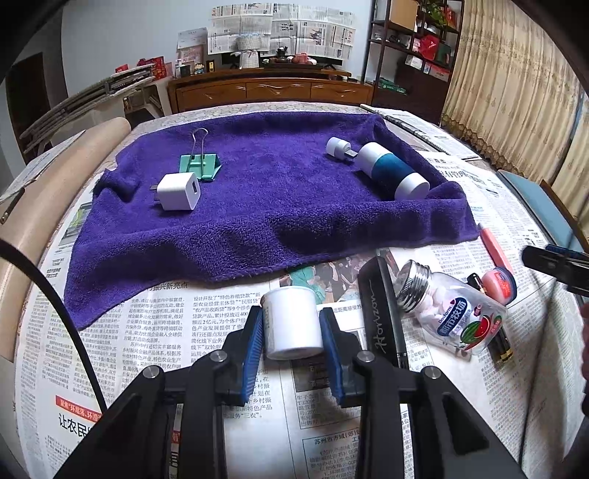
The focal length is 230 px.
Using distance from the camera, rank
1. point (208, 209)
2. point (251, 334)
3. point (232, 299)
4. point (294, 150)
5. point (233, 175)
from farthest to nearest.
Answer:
1. point (294, 150)
2. point (233, 175)
3. point (208, 209)
4. point (232, 299)
5. point (251, 334)

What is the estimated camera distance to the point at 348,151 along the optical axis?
23.0 cm

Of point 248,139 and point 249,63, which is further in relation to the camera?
point 249,63

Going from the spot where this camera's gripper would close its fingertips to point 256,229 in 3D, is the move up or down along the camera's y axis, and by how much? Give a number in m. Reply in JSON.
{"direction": "up", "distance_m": 0.050}

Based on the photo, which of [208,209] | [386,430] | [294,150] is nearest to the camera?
[386,430]

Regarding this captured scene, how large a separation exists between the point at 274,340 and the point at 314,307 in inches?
1.02

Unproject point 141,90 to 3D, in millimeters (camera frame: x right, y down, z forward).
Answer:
(-1259, -1391, 1195)

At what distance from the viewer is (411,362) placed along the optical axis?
0.113 metres

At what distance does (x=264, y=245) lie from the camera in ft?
0.430

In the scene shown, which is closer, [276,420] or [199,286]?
[276,420]

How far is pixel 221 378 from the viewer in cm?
6.8

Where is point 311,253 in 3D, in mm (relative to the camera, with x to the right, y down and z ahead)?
(14, -2, 148)

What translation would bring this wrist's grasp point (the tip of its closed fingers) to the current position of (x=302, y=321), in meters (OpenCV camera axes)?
(0.006, -0.005, -0.029)

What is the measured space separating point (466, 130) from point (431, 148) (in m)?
2.493

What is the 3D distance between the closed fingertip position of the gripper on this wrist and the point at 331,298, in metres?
0.029

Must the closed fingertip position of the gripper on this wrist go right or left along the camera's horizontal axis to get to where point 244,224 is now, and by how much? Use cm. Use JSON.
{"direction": "left", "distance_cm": 2.6}

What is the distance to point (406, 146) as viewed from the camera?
0.223 metres

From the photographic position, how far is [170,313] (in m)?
0.126

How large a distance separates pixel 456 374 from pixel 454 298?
2.22 inches

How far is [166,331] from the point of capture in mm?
119

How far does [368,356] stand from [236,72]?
2.080m

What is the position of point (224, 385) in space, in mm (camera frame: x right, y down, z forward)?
(-23, 44, 65)

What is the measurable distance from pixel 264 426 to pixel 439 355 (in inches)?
4.54

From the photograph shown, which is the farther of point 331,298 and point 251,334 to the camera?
point 331,298

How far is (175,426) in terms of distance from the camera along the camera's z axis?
0.084m

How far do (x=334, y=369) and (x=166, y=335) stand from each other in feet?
0.331

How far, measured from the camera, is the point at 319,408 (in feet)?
0.322
